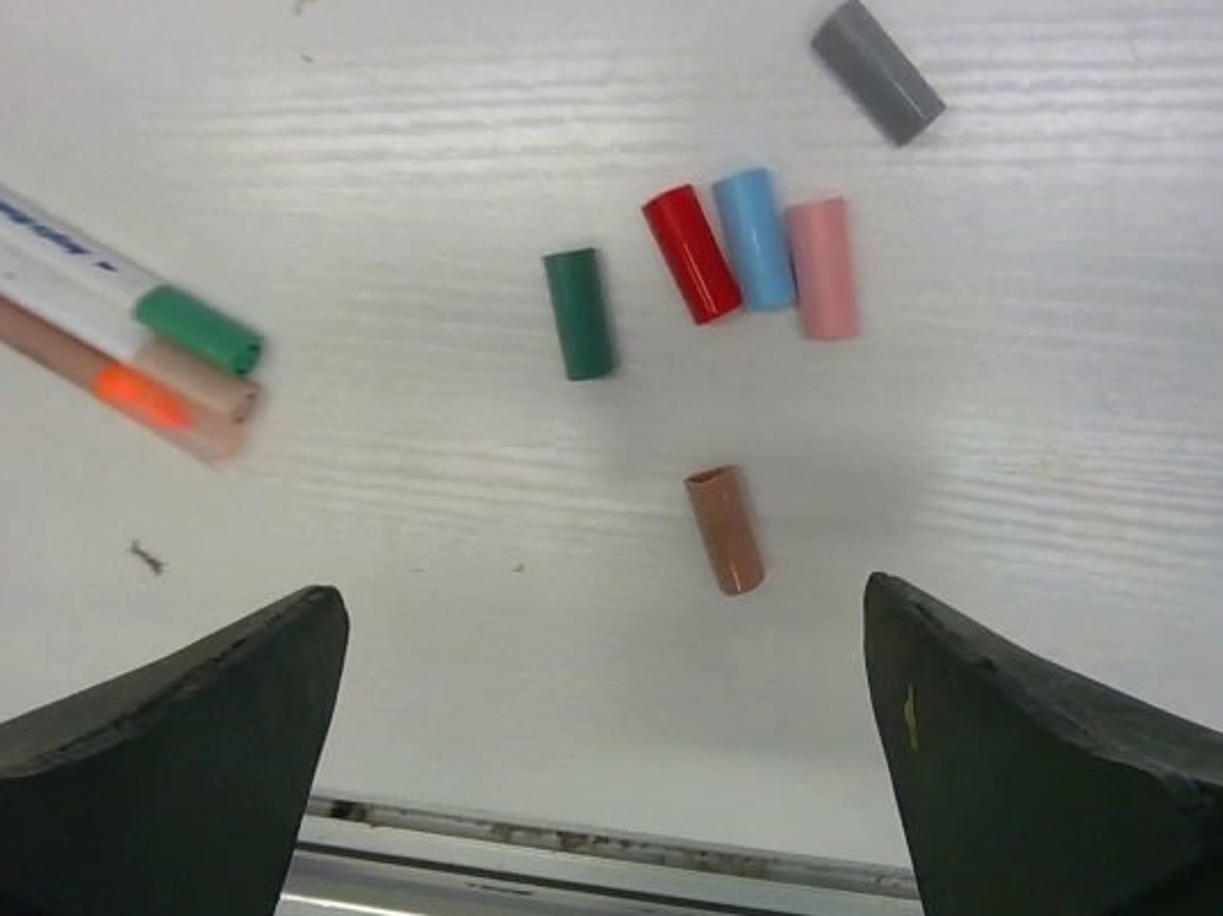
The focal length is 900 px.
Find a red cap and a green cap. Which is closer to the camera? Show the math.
Red cap: at (677, 217), depth ≈ 20.2 cm
Green cap: at (169, 311), depth ≈ 22.9 cm
Compare the depths: 20.2 < 22.9
Closer to the camera: red cap
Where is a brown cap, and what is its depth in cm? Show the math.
Position in the image: (716, 497)
Endpoints: (710, 471), (741, 592)
Size in the image = √((741 - 710)² + (592 - 471)²) = 125 px
Real size ≈ 3.2 cm
Depth = focal length × real size / size in the image = 900 × 3.2 / 125 = 23.0 cm
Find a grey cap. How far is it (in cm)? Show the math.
Position in the image: (852, 46)
Endpoints: (830, 17), (922, 130)
Size in the image = √((922 - 830)² + (130 - 17)²) = 146 px
Real size ≈ 3.0 cm
Depth = focal length × real size / size in the image = 900 × 3.0 / 146 = 18.5 cm
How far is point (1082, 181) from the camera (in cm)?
19.3
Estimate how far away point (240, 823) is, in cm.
11.0
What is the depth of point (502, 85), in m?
0.208
